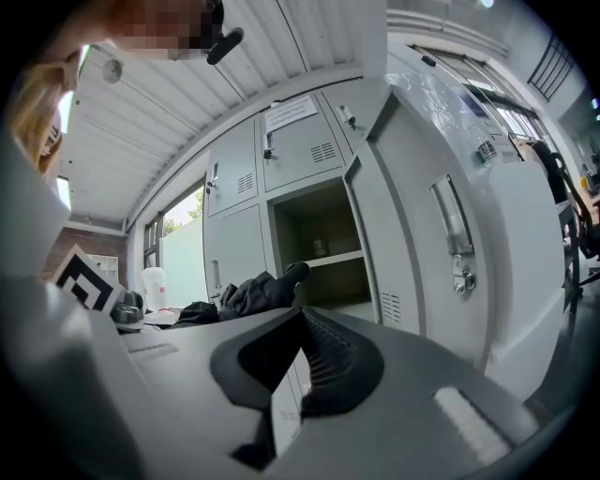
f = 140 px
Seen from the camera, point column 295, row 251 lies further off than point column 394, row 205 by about 39 cm.
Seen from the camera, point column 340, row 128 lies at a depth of 37 cm.
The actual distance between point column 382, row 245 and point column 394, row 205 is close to 10 cm.
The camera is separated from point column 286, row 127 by 44 cm.
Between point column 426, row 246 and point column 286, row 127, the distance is 55 cm.
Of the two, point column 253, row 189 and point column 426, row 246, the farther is point column 253, row 189.
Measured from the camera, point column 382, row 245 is 26 cm away.
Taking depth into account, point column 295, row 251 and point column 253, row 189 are 29 cm apart.
